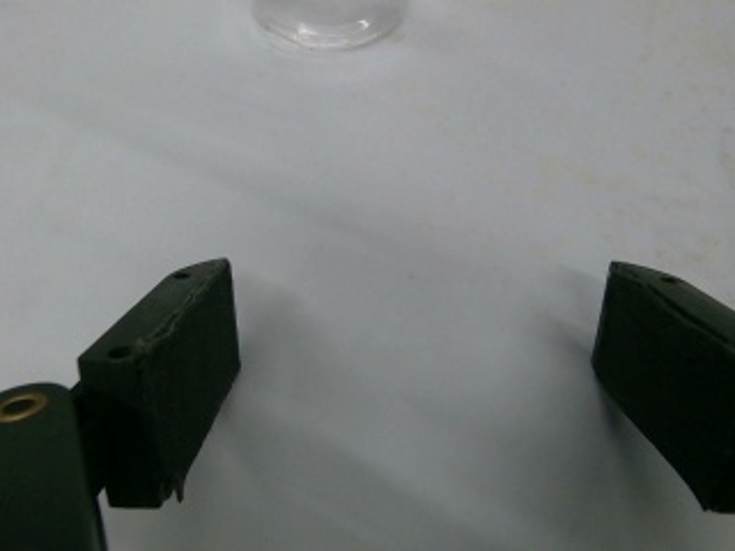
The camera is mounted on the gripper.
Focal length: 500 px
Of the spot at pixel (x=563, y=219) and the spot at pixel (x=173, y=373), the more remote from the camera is the spot at pixel (x=563, y=219).
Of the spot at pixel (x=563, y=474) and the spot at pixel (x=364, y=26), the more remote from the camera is the spot at pixel (x=364, y=26).
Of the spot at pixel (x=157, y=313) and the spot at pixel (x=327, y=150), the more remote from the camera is the spot at pixel (x=327, y=150).
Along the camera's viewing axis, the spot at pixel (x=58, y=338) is 0.11 m out.
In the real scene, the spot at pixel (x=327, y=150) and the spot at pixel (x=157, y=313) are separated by 0.08 m, point to point.
